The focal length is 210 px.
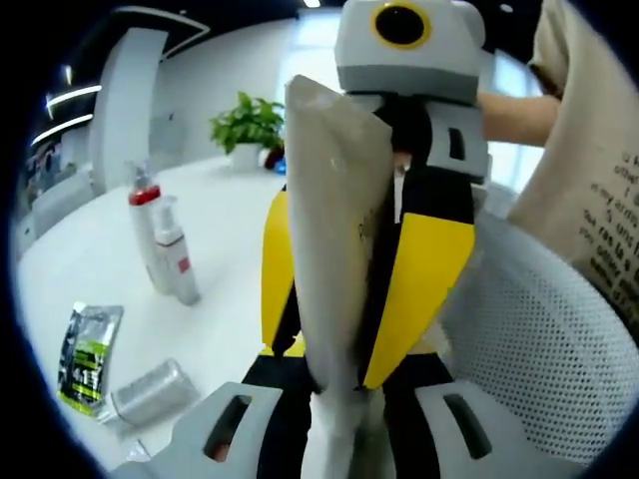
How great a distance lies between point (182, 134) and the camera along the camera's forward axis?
1.989 meters

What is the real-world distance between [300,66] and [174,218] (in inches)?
95.22

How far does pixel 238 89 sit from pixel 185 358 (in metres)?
2.737

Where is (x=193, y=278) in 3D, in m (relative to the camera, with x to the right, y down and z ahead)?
(-0.165, 0.037, 0.194)

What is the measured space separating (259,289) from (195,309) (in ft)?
0.282

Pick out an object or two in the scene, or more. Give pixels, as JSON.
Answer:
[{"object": "pale pouch", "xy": [334, 230]}]

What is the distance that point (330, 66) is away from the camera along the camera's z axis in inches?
63.84

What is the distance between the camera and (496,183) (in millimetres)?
1846

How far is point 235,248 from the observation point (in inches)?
12.37

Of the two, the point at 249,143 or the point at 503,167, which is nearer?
the point at 249,143

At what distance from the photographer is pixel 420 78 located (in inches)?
2.94

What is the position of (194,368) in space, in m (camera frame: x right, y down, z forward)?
(-0.133, 0.112, 0.134)

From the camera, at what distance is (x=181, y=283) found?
177mm

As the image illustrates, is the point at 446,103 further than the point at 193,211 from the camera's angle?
No

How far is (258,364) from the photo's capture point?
0.244 ft

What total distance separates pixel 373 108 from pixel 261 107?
0.938 m

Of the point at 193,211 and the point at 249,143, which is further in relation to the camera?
the point at 249,143

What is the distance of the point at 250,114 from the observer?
2.411ft
